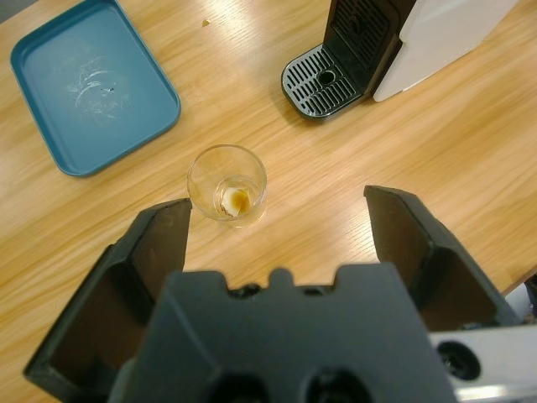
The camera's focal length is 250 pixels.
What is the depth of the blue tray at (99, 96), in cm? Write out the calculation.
Real size ≈ 17.1 cm
Edges: (34, 119), (149, 51)
Size in pixels = sqrt((149 - 34)^2 + (119 - 51)^2) = 134 px
Distance from the camera = focal length * real size / size in pixels = 250 * 17.1 / 134 = 31.9 cm
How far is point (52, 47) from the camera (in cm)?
33.3
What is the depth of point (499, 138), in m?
0.31
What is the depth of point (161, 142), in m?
0.31
